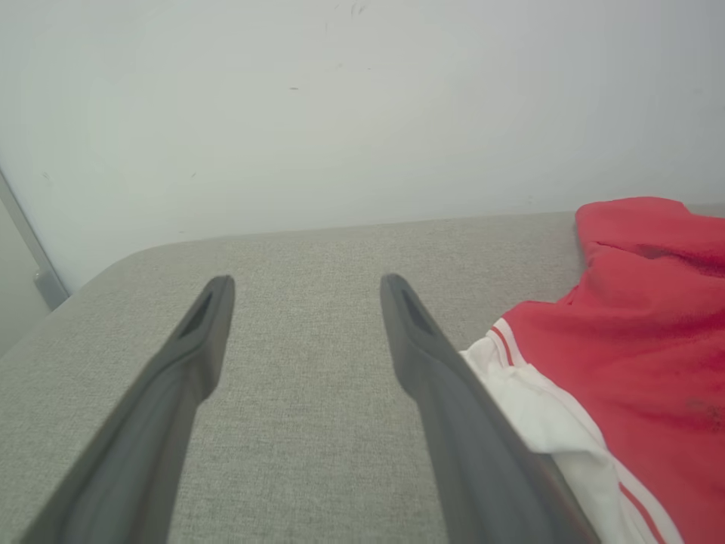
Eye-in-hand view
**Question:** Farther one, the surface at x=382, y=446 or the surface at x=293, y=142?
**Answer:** the surface at x=293, y=142

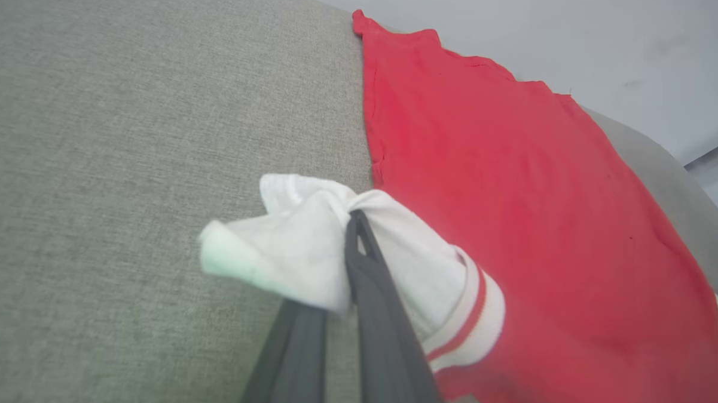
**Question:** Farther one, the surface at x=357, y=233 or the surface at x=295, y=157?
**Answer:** the surface at x=295, y=157

